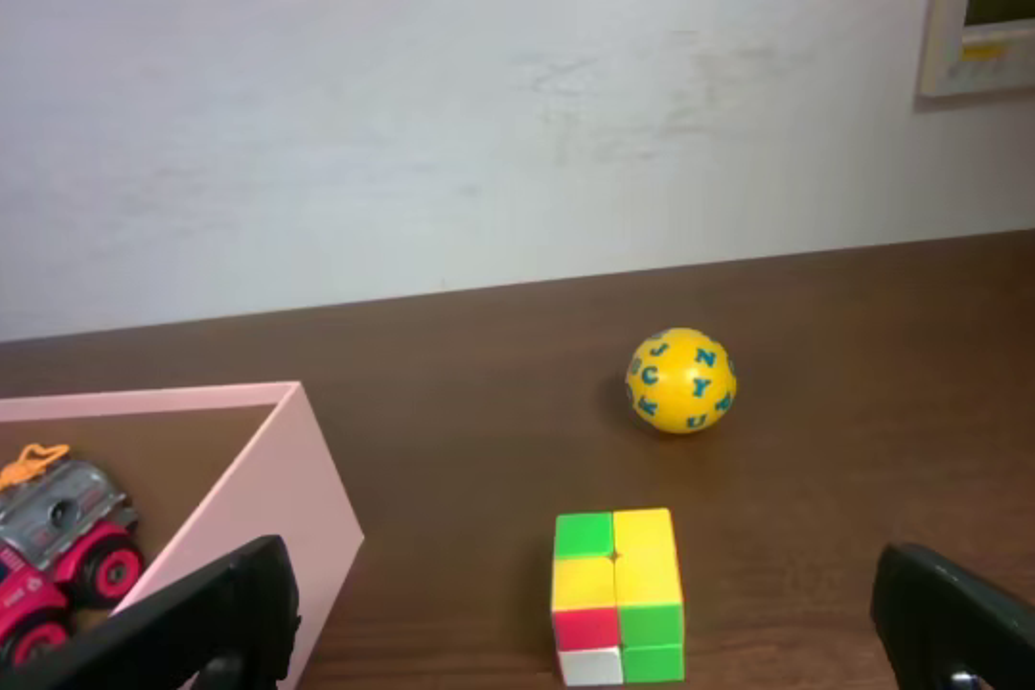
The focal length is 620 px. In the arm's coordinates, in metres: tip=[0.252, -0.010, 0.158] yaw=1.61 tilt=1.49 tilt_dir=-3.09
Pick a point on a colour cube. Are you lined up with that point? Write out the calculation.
Colour cube: pixel (618, 591)
Going straight down, the gripper lands: below the image
Gap right in the image ≈ -0.003 m
Gap up in the image ≈ 0.092 m
Image right, in the arm's axes = (cos(yaw), sin(yaw)) = (cos(1.61), sin(1.61)) = (-0.039, 0.999)
Image up, in the arm's axes = (-sin(yaw), cos(yaw)) = (-0.999, -0.039)
Move = gap right × image right + gap up × image up = -0.003 × (-0.039, 0.999) + 0.092 × (-0.999, -0.039) = (-0.092, -0.007) m
Target = tip + move = (0.252, -0.010) + (-0.092, -0.007) = (0.160, -0.017) m
Distance to move = √((-0.092)² + (-0.007)²) = 0.092 m
Lined up (within 0.02 m)? 0.092 ≥ 0.02, so no
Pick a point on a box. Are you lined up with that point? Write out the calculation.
Box: pixel (211, 451)
Going straight down, the gripper lands: below the image
Gap right in the image ≈ -0.196 m
Gap up in the image ≈ 0.166 m
Image right, in the arm's axes = (cos(yaw), sin(yaw)) = (cos(1.61), sin(1.61)) = (-0.039, 0.999)
Image up, in the arm's axes = (-sin(yaw), cos(yaw)) = (-0.999, -0.039)
Move = gap right × image right + gap up × image up = -0.196 × (-0.039, 0.999) + 0.166 × (-0.999, -0.039) = (-0.158, -0.202) m
Target = tip + move = (0.252, -0.010) + (-0.158, -0.202) = (0.094, -0.212) m
Distance to move = √((-0.158)² + (-0.202)²) = 0.256 m
Lined up (within 0.02 m)? 0.256 ≥ 0.02, so no
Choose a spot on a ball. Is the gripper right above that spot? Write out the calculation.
Ball: pixel (681, 370)
Going straight down, the gripper lands: below the image
Gap right in the image ≈ 0.036 m
Gap up in the image ≈ 0.238 m
Image right, in the arm's axes = (cos(yaw), sin(yaw)) = (cos(1.61), sin(1.61)) = (-0.039, 0.999)
Image up, in the arm's axes = (-sin(yaw), cos(yaw)) = (-0.999, -0.039)
Move = gap right × image right + gap up × image up = 0.036 × (-0.039, 0.999) + 0.238 × (-0.999, -0.039) = (-0.239, 0.027) m
Target = tip + move = (0.252, -0.010) + (-0.239, 0.027) = (0.013, 0.017) m
Distance to move = √((-0.239)² + 0.027²) = 0.241 m
Lined up (within 0.02 m)? 0.241 ≥ 0.02, so no
